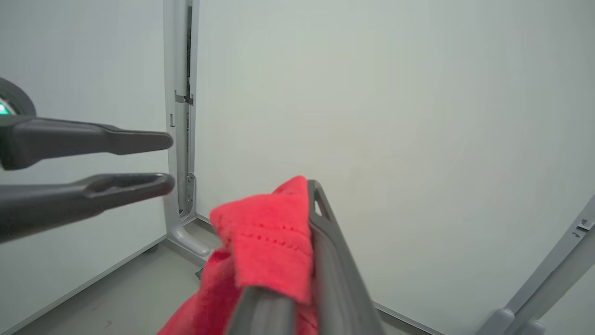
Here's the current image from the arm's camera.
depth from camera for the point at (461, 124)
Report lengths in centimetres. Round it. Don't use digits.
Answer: forty-five centimetres
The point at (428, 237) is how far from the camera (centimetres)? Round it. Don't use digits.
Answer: fifty-four centimetres
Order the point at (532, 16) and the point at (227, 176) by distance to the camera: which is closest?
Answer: the point at (532, 16)
